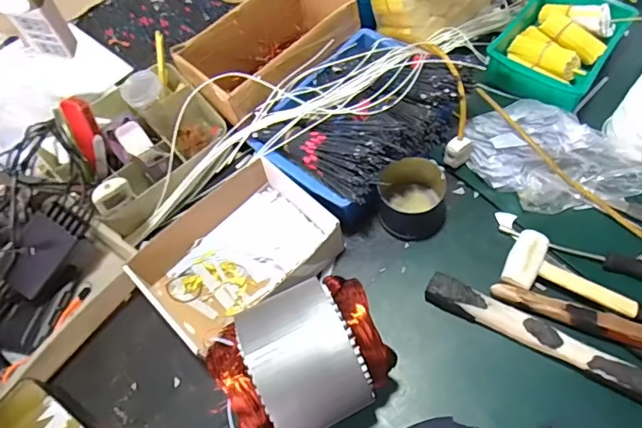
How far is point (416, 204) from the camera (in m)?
0.679
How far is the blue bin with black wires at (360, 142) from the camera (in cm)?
73.7
